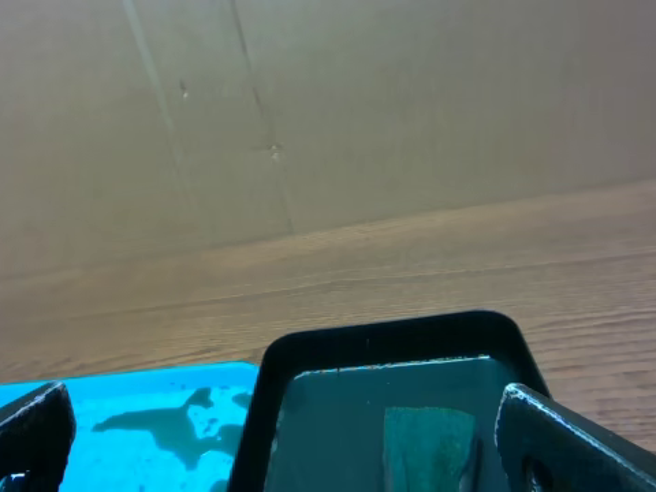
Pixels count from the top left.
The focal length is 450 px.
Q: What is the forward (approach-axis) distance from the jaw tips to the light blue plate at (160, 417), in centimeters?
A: Roughly 20.7 centimeters ahead of the tips.
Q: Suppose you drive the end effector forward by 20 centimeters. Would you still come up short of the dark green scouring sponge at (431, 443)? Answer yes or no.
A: no
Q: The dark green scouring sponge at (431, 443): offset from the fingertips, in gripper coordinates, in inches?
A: Go 3.3 inches to the right, 5.4 inches down and 4.4 inches forward.
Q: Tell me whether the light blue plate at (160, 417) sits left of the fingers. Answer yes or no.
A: yes
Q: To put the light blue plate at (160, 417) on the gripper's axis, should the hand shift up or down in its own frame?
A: For pointing at the light blue plate at (160, 417), the required vertical shift in the end effector's frame is down.
